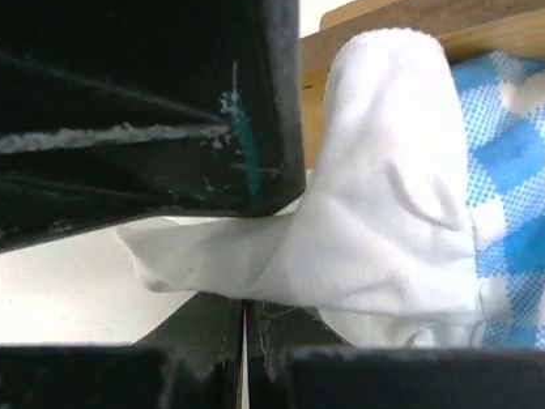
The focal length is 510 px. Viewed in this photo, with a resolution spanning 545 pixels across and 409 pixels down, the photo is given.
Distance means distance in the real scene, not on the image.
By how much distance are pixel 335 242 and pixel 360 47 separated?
0.106 feet

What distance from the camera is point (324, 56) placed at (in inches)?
4.58

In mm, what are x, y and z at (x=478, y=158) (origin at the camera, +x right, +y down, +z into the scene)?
(34, -8, 85)

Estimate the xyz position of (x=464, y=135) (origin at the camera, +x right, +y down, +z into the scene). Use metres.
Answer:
(0.031, -0.011, 0.083)

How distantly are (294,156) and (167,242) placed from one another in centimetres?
3.6

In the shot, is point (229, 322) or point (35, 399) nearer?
point (35, 399)

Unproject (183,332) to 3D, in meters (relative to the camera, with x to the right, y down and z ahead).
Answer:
(-0.015, 0.021, 0.083)

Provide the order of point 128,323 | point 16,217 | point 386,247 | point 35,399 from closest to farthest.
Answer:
point 35,399
point 16,217
point 386,247
point 128,323

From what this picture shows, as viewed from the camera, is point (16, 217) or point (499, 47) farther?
point (499, 47)

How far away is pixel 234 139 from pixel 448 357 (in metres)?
0.045

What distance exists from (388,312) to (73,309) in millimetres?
119

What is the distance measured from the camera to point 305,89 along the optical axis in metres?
0.132

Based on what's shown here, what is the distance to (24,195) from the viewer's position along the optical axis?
6.7cm

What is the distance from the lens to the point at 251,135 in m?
0.071

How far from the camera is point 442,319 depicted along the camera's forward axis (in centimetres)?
9.1

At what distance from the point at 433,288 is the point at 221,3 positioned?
0.060 m

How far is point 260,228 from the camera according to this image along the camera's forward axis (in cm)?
9.4

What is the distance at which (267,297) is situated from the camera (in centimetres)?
9.3

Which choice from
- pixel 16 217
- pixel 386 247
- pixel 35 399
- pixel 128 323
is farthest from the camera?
pixel 128 323

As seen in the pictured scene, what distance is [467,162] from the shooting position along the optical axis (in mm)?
85

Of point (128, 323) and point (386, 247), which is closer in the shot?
point (386, 247)

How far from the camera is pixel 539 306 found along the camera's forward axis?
0.280 feet

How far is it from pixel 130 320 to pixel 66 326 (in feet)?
0.070
